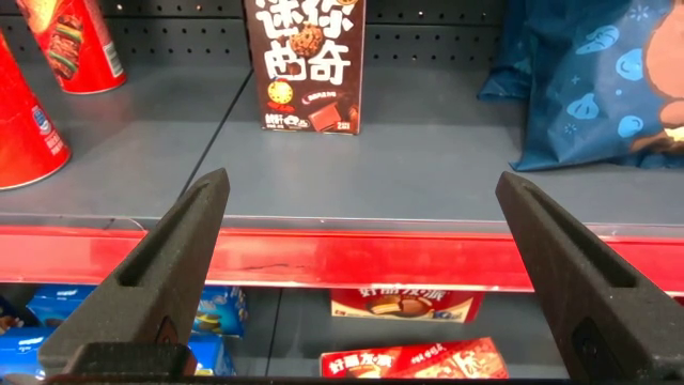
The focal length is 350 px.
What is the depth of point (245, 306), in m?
0.615
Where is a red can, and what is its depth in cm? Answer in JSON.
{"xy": [67, 26], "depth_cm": 34.6}
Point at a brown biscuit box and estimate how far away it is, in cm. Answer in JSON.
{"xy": [305, 31], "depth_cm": 27.8}
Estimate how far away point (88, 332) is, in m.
0.064
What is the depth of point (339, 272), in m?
0.236
